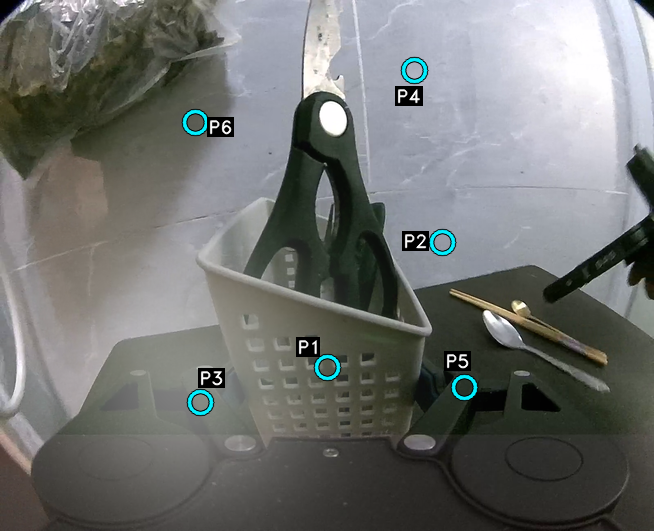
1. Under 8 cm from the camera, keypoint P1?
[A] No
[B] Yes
[A] No
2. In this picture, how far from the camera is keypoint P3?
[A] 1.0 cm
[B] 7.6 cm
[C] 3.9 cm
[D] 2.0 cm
[B] 7.6 cm
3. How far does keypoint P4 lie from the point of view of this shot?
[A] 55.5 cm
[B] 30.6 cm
[B] 30.6 cm
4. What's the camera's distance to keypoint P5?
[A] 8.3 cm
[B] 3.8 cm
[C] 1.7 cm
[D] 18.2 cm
[A] 8.3 cm
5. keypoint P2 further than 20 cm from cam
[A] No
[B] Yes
[B] Yes
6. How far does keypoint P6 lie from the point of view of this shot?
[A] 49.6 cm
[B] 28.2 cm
[B] 28.2 cm
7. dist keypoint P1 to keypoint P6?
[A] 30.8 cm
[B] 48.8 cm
[A] 30.8 cm
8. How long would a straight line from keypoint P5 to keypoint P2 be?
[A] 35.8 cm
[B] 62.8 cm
[A] 35.8 cm
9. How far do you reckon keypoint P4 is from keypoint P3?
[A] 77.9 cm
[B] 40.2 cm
[B] 40.2 cm
